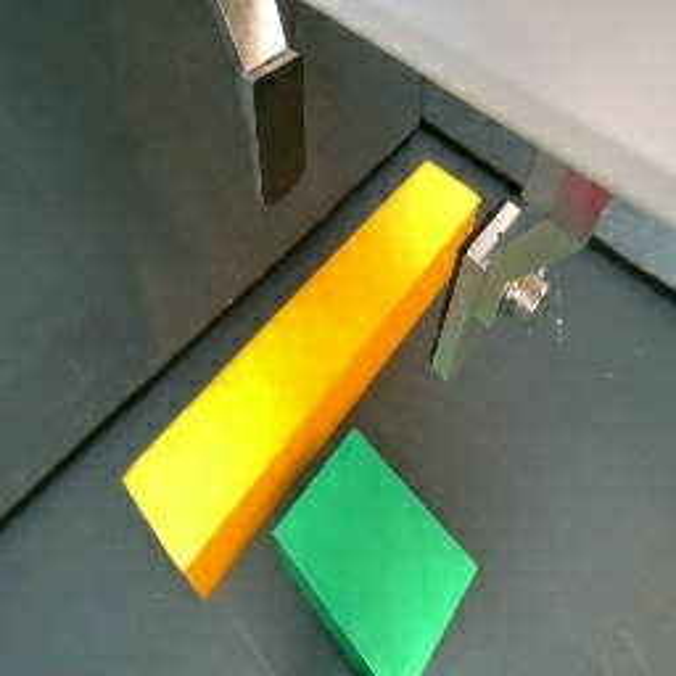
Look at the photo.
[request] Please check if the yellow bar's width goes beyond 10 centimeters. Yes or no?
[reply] No.
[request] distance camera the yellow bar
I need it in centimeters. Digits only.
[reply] 15.4
